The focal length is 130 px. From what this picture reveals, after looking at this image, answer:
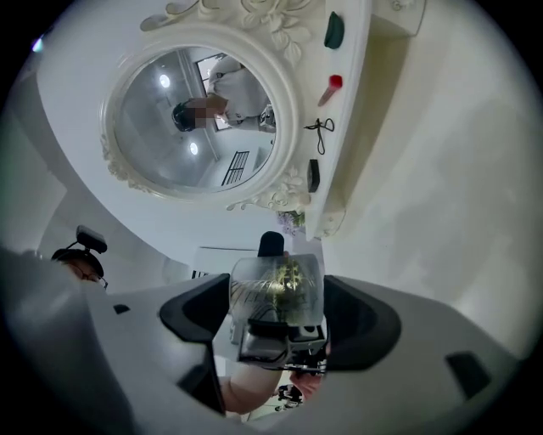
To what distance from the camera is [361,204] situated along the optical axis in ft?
0.805

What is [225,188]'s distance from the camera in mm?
448

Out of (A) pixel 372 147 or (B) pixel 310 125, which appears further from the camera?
(B) pixel 310 125

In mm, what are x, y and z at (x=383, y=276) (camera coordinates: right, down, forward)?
(183, 103, 161)

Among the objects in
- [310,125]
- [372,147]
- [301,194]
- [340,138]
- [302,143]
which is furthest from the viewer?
[301,194]

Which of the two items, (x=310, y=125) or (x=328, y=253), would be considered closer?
(x=310, y=125)

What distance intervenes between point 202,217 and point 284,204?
470 millimetres

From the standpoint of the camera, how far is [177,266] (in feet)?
10.978

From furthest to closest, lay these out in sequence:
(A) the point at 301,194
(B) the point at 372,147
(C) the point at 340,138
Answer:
(A) the point at 301,194 > (B) the point at 372,147 > (C) the point at 340,138

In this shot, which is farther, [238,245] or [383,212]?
[238,245]

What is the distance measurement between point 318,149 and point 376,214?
0.168 metres

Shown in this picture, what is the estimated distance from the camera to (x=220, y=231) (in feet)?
2.645

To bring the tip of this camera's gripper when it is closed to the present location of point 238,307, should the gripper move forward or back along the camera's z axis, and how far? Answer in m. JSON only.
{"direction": "back", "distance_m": 0.019}

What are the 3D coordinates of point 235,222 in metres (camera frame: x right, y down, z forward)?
(-0.209, 0.041, 0.681)

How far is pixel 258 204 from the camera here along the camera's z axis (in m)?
0.464

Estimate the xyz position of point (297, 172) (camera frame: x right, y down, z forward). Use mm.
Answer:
(66, -119, 343)

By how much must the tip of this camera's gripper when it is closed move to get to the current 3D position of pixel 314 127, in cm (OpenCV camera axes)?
(8.6, -22.3, 10.7)

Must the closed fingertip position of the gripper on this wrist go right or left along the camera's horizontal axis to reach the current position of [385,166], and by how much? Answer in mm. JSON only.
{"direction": "right", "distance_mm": 186}

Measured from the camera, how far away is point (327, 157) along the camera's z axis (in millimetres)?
211

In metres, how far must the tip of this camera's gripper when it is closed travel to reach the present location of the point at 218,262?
1.201

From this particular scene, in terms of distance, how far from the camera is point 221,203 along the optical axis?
467mm

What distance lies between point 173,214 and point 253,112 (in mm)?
763

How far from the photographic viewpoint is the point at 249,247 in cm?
109.1

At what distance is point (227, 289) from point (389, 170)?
25.9 centimetres

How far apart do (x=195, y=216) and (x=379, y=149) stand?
781 mm

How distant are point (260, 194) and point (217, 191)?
170mm

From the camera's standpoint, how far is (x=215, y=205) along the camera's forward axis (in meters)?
0.476
